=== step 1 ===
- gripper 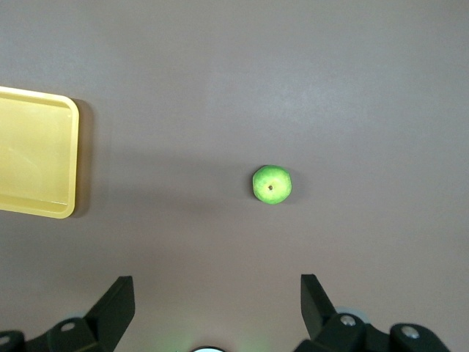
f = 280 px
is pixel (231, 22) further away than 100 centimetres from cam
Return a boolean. false
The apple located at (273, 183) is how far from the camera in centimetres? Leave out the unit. 54.8
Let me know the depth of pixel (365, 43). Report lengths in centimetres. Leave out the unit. 55.0
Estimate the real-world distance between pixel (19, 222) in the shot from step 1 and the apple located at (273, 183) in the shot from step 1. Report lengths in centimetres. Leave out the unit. 60.0
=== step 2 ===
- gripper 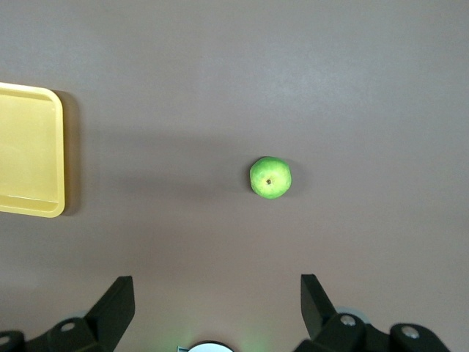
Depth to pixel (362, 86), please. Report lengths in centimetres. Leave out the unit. 52.5
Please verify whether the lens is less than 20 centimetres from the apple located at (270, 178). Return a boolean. false
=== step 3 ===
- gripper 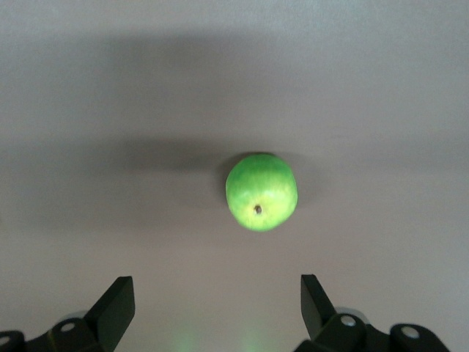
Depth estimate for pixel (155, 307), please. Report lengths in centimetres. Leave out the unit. 47.6
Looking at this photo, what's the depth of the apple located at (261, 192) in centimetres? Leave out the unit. 28.9
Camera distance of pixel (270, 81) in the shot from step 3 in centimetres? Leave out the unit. 29.4
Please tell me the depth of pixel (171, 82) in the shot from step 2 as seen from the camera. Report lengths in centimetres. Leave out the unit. 54.3
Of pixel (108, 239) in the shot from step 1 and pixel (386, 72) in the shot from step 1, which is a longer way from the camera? pixel (108, 239) in the shot from step 1
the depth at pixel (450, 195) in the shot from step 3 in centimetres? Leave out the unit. 35.3
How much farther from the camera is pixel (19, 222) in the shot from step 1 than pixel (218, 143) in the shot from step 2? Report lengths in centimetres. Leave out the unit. 9.4
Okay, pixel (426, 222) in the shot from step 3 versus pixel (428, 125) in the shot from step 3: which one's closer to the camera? pixel (428, 125) in the shot from step 3
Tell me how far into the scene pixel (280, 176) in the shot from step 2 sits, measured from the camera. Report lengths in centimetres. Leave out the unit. 51.3
